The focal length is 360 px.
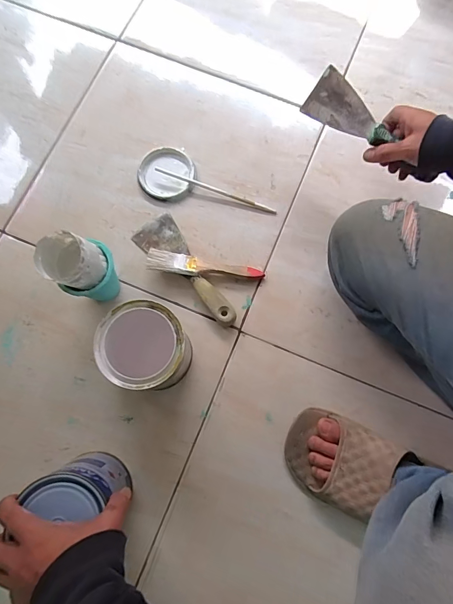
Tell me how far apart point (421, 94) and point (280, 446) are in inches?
25.06

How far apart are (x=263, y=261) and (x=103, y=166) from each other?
30.7cm

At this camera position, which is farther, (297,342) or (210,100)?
(210,100)

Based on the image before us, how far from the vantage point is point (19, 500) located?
0.361m

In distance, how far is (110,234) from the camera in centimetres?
57.5

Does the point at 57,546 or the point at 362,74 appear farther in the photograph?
the point at 362,74

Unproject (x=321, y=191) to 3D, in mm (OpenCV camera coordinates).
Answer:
(155, -181, 591)

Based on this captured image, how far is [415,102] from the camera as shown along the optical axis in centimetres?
64.3

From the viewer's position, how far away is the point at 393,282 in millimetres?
412

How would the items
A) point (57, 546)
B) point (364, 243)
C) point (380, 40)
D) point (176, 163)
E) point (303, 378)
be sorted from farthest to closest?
1. point (380, 40)
2. point (176, 163)
3. point (303, 378)
4. point (364, 243)
5. point (57, 546)

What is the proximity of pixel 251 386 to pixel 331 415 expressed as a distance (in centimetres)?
11.7

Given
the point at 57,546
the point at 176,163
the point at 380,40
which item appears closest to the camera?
the point at 57,546

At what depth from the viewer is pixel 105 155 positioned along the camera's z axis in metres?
0.606

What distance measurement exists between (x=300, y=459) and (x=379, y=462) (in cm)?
9.7

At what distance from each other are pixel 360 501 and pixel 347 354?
189 mm

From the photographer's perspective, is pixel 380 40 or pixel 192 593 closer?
pixel 192 593

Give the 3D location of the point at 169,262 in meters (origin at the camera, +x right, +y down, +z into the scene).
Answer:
(-0.083, -0.057, 0.532)

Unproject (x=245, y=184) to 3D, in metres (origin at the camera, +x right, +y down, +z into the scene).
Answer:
(0.031, -0.190, 0.591)

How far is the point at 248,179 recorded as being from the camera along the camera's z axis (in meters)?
0.593

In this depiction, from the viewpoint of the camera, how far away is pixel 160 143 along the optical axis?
61.0 centimetres

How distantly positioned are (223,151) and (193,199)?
0.318 feet

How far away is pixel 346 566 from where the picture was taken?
0.467 m

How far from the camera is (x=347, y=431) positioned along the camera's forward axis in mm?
464
